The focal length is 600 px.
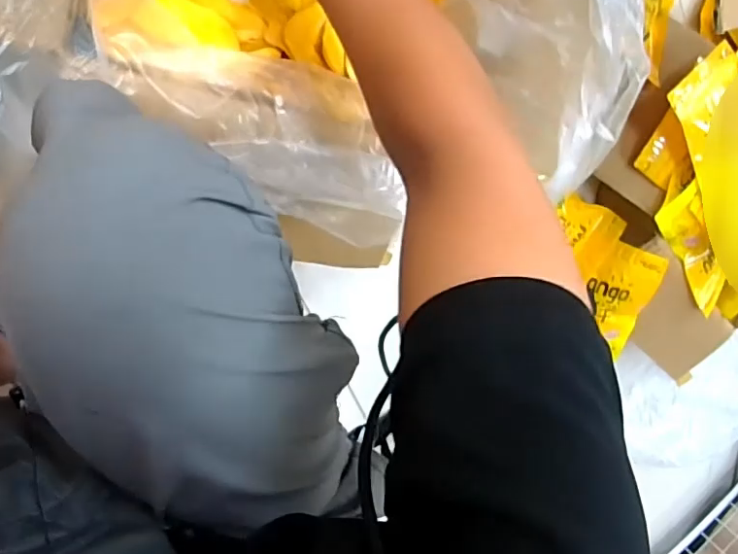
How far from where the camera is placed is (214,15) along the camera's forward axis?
1.578ft

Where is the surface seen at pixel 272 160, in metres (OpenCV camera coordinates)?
(-0.077, -0.094, 0.472)

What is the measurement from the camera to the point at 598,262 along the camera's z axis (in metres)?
0.83

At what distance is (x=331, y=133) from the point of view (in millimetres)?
498

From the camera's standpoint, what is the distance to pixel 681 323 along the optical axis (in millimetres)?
892

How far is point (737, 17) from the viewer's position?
0.39 meters

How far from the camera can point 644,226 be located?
77.3 cm

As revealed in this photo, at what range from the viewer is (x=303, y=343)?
1.008 ft

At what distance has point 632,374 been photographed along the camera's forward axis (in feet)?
3.12

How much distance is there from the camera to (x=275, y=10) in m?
0.50
